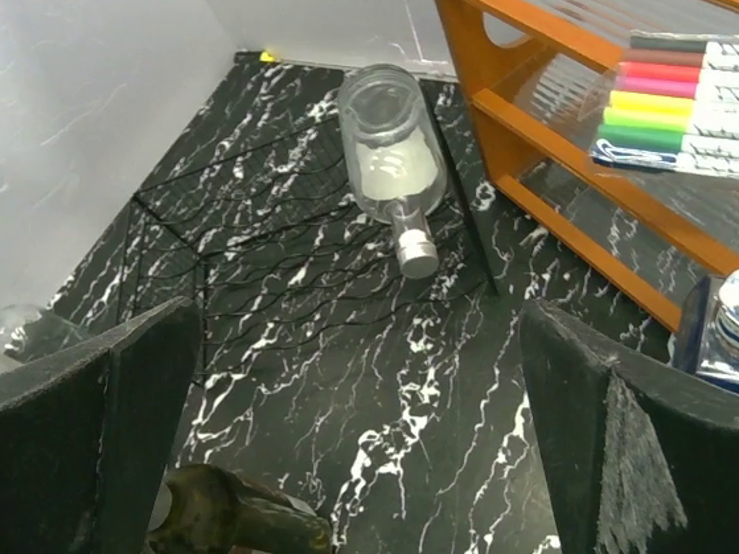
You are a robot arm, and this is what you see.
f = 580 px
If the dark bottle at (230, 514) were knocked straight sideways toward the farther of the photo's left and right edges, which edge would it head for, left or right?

right

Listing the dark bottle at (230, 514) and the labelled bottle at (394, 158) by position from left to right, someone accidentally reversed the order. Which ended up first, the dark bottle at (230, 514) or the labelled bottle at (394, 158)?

the labelled bottle

